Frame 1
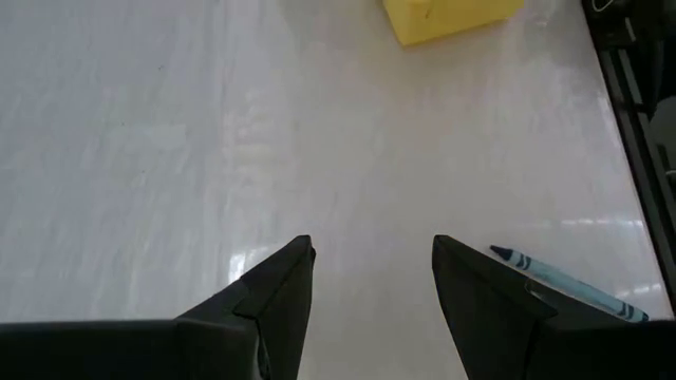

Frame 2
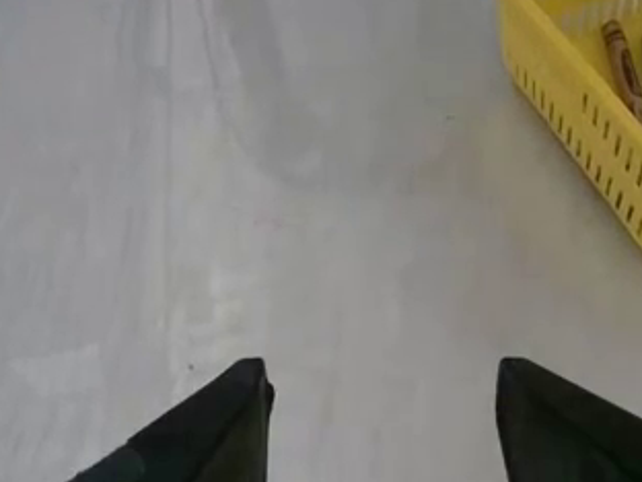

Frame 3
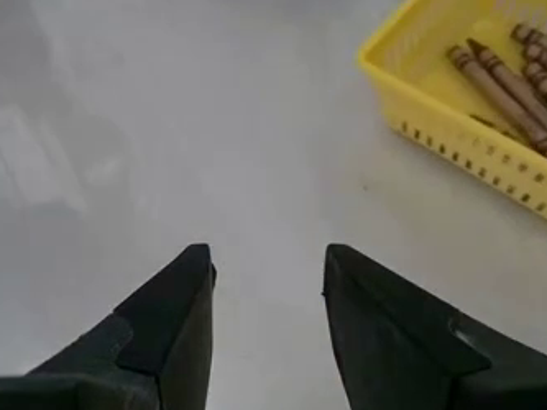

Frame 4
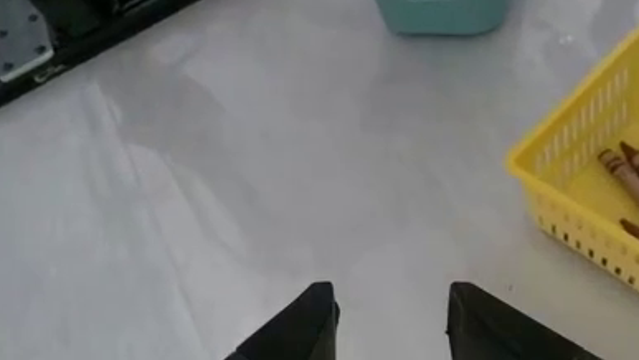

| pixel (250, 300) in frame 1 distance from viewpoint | 0.066 metres |
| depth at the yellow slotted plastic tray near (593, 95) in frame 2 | 0.229 metres |
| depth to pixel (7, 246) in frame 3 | 0.286 metres |
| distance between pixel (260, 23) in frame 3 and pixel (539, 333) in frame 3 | 0.231 metres |
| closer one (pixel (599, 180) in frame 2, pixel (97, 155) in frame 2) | Pixel (599, 180) in frame 2 |
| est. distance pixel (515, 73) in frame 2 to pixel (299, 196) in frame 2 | 0.108 metres |
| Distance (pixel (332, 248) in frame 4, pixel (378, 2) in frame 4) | 0.180 metres |
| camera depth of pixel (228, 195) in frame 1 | 0.207 metres |
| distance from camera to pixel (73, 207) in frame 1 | 0.199 metres |
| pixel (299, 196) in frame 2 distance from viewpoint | 0.279 metres |
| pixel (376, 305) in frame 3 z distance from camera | 0.081 metres |
